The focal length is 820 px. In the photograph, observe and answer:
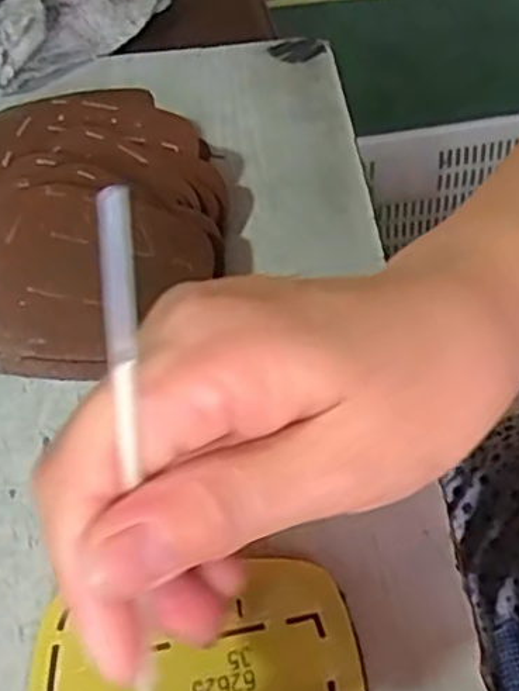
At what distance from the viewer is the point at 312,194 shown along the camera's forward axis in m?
0.357

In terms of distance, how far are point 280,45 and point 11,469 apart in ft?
0.973

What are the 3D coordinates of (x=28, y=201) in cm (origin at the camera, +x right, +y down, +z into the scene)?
(-9.0, -5.6, 32.2)

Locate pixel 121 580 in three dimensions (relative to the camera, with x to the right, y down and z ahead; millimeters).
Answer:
(-27, 47, 166)

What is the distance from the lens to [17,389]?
11.59 inches

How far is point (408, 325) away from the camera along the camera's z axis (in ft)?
0.607

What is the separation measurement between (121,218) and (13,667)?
137 millimetres

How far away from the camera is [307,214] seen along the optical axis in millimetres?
348

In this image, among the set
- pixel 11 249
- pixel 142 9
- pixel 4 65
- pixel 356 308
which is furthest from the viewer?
pixel 142 9

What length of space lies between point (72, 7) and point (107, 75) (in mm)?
63

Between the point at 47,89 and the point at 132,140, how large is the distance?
12.6 centimetres

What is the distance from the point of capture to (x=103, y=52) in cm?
47.2

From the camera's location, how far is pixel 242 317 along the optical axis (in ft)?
0.567

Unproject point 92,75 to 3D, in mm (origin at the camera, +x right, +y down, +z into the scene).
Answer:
(-94, -152, 461)

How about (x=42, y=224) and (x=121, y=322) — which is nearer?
(x=121, y=322)

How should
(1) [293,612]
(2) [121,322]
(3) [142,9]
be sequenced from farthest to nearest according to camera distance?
(3) [142,9]
(1) [293,612]
(2) [121,322]

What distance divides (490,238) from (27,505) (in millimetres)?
163

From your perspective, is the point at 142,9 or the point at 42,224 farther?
the point at 142,9

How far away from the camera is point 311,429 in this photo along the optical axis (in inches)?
6.96

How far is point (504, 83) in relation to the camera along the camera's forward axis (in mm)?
1983

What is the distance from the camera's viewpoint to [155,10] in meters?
0.504

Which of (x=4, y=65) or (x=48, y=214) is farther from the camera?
(x=4, y=65)
